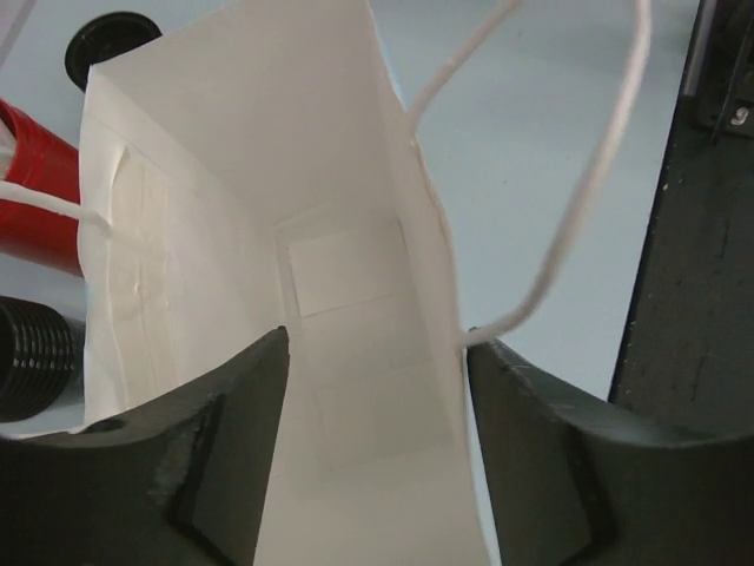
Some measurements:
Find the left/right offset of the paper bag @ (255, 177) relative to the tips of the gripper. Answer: left by 81 millimeters
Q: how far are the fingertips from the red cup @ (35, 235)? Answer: 335 millimeters
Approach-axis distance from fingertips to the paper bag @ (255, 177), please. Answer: 168 millimeters
